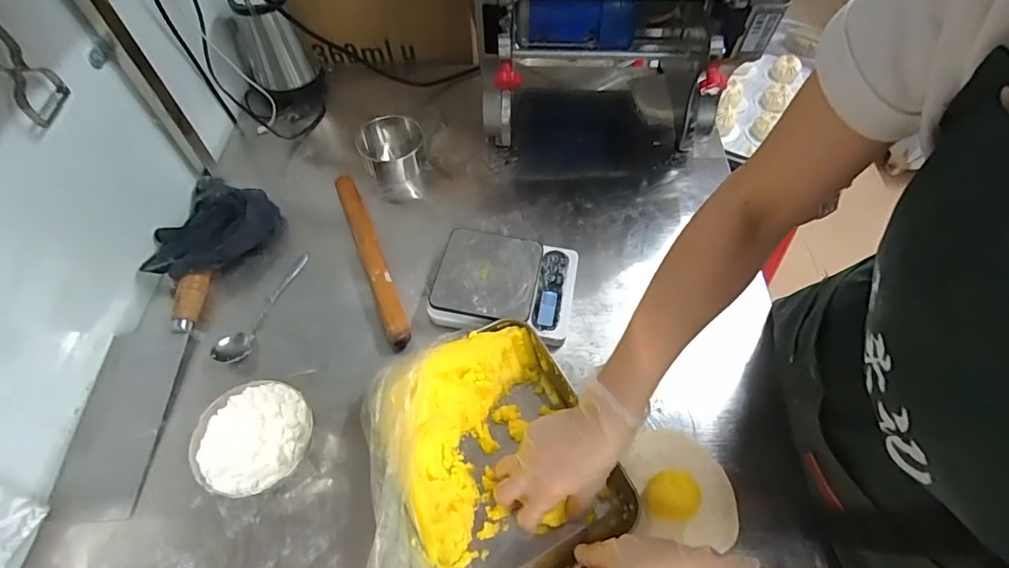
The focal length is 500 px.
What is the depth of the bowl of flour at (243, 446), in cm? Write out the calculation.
Endpoints: (190, 440), (310, 440)
True span ≈ 12.7 cm
Span in the image = 310 − 190 = 120 px
Distance = focal length × true span / span in the image = 500 × 12.7 / 120 = 52.9 cm
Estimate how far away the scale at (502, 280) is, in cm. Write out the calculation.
Endpoints: (435, 274), (572, 298)
True span ≈ 17.8 cm
Span in the image = √((572 − 435)² + (298 − 274)²) = 139 px
Distance = focal length × true span / span in the image = 500 × 17.8 / 139 = 64.0 cm
